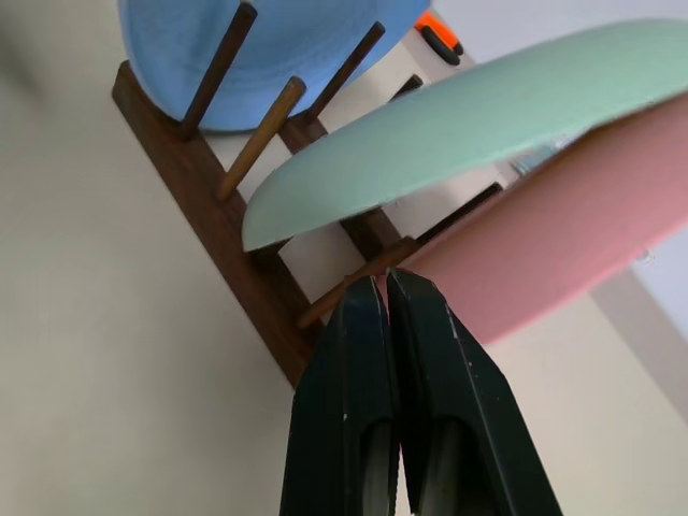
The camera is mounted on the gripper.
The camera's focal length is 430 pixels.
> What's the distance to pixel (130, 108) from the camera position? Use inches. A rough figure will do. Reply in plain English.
Relative to the camera, pixel (130, 108) sits at a depth of 9in.
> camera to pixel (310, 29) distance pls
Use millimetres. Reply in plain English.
From the viewpoint of this photo, pixel (310, 29) is 253mm away.
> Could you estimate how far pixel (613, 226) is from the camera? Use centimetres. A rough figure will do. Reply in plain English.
The distance from the camera to pixel (613, 226) is 11cm.
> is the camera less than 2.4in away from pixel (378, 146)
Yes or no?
no
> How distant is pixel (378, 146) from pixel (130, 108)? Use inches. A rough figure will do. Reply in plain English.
The segment joining pixel (130, 108) and pixel (378, 146) has a length of 7in.
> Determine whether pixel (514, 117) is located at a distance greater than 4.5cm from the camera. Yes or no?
yes
